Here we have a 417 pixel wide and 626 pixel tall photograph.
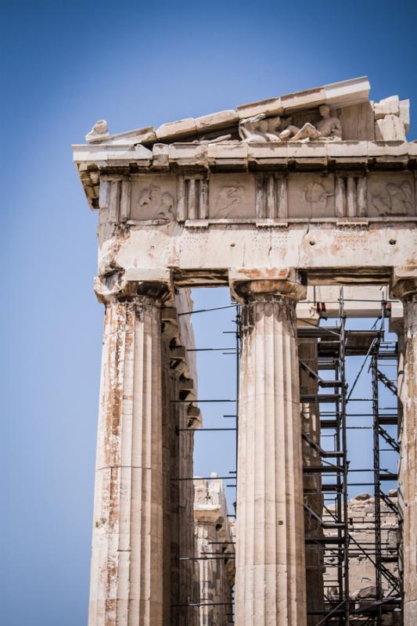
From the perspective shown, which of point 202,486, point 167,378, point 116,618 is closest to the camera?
point 116,618

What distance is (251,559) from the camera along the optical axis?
3091cm

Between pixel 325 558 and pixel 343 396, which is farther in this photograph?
pixel 325 558

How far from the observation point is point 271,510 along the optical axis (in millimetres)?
31141

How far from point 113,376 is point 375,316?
475 inches

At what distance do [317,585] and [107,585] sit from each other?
10043mm

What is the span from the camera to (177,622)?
37219 millimetres

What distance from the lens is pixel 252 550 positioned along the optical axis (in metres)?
31.0

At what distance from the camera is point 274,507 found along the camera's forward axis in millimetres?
31172

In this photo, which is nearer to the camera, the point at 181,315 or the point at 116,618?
the point at 116,618

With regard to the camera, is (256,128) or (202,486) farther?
(202,486)

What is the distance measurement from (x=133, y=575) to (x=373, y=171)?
10.3m

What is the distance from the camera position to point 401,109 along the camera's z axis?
3459cm

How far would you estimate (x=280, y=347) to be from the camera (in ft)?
106

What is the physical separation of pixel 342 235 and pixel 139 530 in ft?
25.6

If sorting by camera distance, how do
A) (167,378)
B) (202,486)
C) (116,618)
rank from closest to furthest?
(116,618), (167,378), (202,486)

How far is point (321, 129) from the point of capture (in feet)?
111

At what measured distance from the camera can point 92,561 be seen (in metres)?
31.4

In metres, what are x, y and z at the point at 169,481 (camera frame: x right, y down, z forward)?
(-0.97, 4.20, 37.44)

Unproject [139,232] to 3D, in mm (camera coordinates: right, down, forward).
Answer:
(-1526, -1778, 33312)

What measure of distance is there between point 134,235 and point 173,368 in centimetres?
677

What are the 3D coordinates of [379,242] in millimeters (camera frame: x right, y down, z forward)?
(3756, -1552, 32938)

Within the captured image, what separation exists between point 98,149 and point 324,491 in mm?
14064
